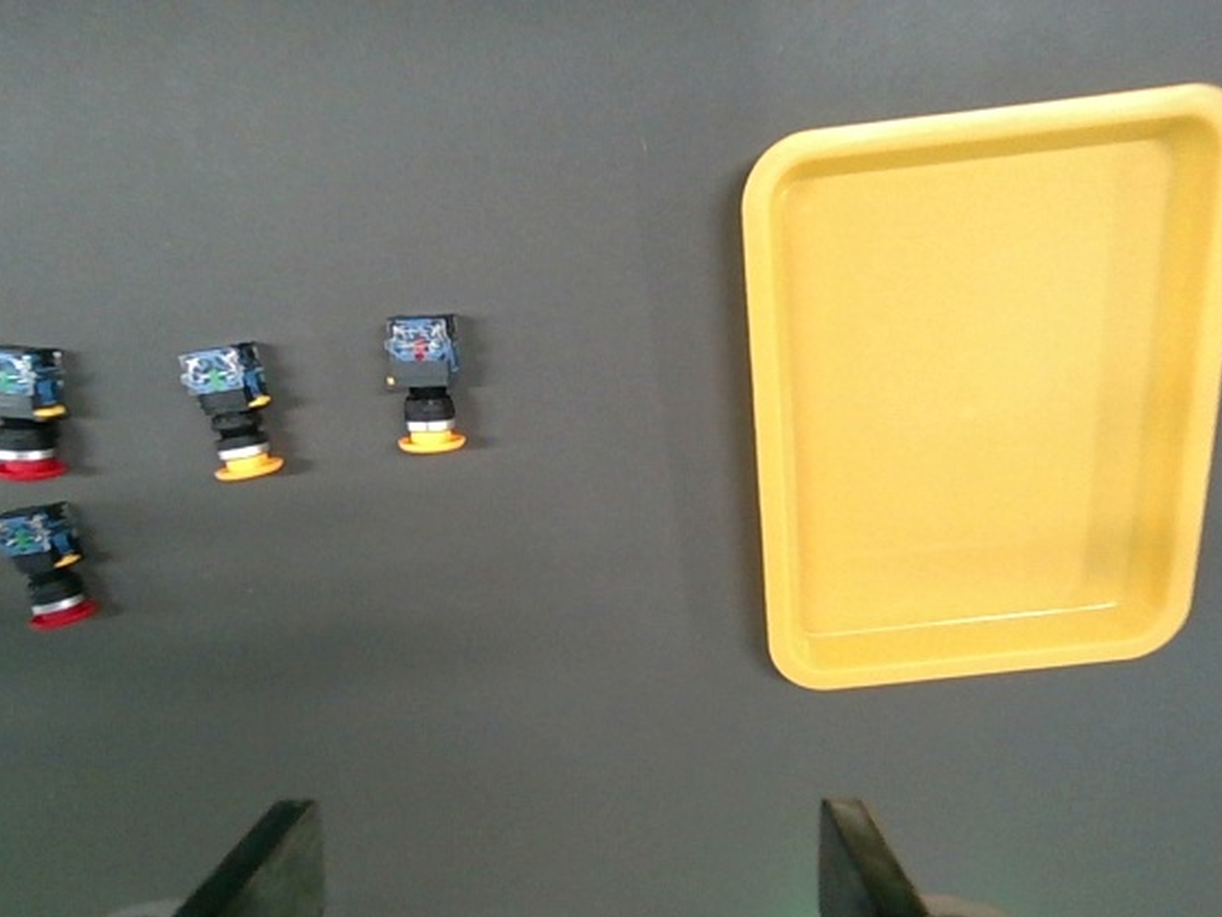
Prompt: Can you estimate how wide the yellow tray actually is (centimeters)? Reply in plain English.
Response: Close to 26.5 centimetres.

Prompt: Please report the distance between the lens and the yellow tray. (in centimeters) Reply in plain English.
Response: It's about 48.6 centimetres away.

